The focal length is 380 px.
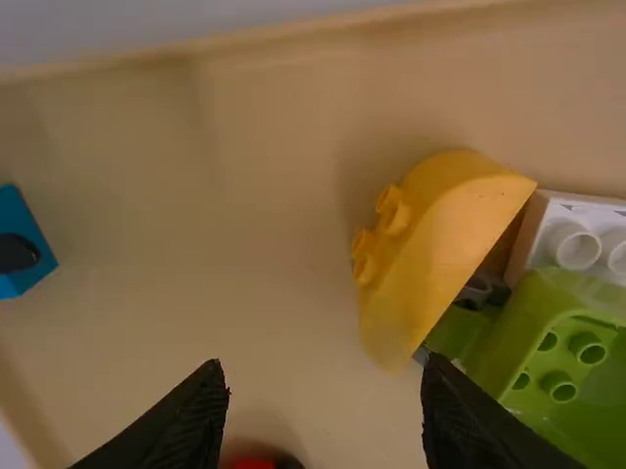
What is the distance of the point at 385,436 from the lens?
166 mm

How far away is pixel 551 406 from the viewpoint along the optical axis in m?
0.11

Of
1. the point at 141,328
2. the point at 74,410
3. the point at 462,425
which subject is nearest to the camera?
the point at 462,425

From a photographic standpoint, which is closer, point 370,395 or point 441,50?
point 441,50

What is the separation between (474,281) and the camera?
11.8 cm

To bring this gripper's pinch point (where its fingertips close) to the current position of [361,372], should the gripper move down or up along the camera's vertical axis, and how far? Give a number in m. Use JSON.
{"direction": "down", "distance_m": 0.019}

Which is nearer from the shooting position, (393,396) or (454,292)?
(454,292)

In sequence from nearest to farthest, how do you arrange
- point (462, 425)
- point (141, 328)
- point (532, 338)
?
point (462, 425) → point (532, 338) → point (141, 328)

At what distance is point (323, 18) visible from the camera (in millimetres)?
96

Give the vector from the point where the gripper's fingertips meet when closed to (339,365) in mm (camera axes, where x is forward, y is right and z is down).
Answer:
(57, 7, 16)

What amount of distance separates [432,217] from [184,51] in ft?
0.26

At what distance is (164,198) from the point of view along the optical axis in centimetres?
12.6

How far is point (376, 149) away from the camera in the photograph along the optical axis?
116 mm

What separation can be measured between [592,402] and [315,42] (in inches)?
5.00

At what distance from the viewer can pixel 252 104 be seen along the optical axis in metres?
0.11

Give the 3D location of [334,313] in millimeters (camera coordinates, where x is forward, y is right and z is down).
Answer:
(141, 5, 28)

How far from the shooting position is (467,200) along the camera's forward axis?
0.296 feet

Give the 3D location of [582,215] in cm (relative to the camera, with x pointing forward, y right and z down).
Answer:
(11.1, 7.7, -0.7)

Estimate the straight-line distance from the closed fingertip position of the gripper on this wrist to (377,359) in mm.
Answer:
21

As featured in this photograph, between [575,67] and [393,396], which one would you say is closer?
[575,67]

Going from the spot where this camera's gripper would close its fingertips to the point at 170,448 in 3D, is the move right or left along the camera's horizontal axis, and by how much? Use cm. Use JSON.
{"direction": "left", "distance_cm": 2.5}

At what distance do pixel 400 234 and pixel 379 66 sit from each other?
48 millimetres

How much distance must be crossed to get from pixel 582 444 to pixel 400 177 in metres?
0.10

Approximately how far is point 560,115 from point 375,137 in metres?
0.05

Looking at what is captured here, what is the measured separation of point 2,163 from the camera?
0.404ft

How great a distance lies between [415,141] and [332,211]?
1.32 inches

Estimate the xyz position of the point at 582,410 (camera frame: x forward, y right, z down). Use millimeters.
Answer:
(109, 75, 50)
